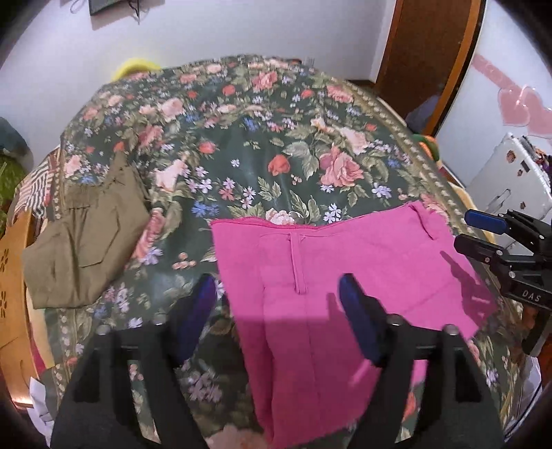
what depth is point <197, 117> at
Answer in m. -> 0.341 m
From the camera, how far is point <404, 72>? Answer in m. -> 1.314 m
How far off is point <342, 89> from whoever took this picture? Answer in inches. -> 13.8 in
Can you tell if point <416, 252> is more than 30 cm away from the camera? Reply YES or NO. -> NO
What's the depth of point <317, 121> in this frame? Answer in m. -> 0.263 m
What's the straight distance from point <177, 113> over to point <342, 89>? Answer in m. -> 0.331 m
